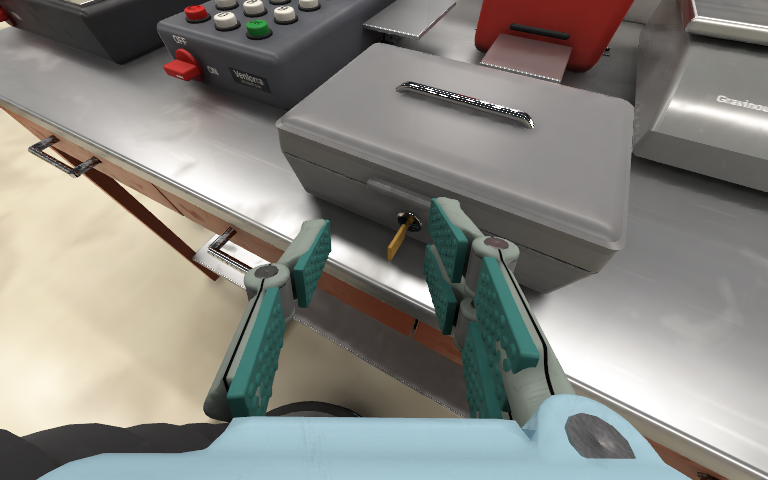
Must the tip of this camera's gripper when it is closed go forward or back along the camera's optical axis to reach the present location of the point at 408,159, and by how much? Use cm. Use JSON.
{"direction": "forward", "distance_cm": 5.3}

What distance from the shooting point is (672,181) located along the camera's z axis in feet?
0.931

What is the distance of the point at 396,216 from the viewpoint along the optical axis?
225 millimetres

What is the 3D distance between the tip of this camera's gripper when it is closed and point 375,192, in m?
0.090

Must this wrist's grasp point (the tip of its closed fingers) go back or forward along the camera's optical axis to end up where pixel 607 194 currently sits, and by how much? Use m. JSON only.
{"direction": "forward", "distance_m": 0.033}

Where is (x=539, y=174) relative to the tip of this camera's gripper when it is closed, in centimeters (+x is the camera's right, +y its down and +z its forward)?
(10.0, -4.7, 4.3)

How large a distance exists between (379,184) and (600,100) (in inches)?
7.53

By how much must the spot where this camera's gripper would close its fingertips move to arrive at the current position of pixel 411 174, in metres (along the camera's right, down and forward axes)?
(0.021, -0.049, 0.051)

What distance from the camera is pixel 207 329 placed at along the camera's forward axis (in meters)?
1.053

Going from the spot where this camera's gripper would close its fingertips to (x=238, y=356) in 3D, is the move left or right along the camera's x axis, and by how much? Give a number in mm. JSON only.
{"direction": "left", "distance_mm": 32}

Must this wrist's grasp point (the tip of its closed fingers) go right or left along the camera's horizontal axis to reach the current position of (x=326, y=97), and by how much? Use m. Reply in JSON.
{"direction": "left", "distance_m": 0.044}

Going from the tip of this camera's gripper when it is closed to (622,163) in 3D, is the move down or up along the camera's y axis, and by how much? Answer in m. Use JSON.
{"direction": "up", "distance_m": 0.056}

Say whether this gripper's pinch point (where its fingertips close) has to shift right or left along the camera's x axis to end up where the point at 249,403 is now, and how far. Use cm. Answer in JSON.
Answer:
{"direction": "left", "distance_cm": 2.6}

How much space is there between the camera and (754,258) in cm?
23.3

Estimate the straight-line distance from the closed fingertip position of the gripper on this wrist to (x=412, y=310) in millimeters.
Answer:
106

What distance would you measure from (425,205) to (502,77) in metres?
0.150

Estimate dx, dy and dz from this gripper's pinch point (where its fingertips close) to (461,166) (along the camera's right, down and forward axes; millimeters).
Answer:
(53, -53, 47)

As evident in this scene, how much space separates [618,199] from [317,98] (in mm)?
221

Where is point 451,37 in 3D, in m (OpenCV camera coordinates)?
(0.117, -0.351, 0.477)

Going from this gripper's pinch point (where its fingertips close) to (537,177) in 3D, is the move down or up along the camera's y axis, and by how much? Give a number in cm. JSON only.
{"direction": "up", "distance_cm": 4.5}
